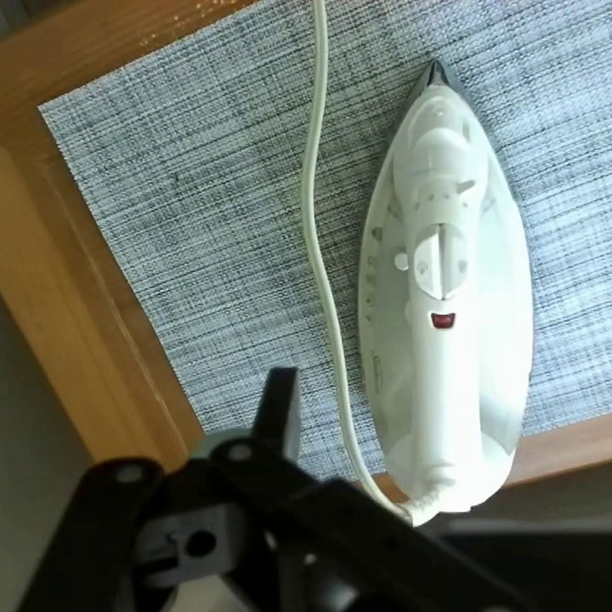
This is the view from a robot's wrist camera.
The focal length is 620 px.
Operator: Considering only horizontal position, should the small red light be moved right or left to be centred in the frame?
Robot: left
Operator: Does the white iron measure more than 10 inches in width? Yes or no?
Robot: no
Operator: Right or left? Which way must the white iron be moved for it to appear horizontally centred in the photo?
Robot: left
